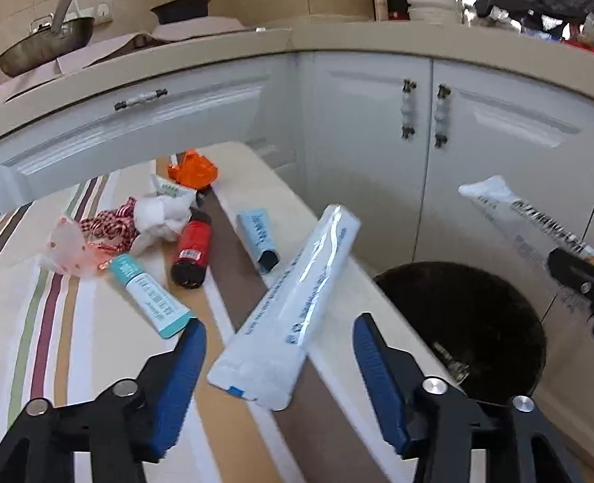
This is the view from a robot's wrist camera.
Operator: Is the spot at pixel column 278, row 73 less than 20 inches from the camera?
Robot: no
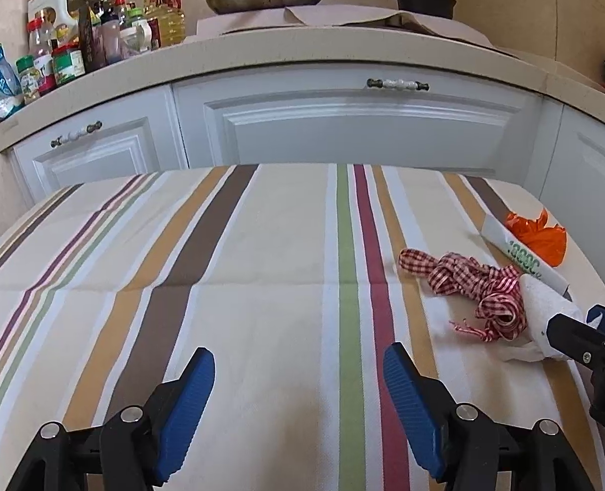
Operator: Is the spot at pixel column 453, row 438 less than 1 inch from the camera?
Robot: no
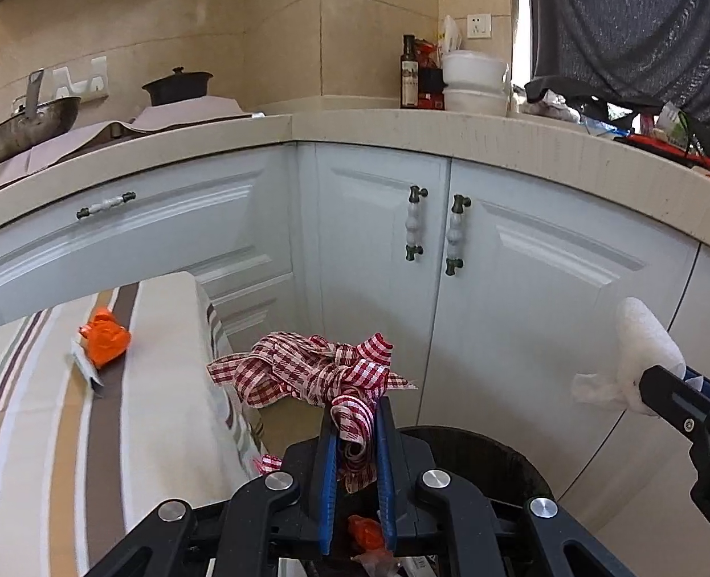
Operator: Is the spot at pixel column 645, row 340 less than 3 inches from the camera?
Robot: no
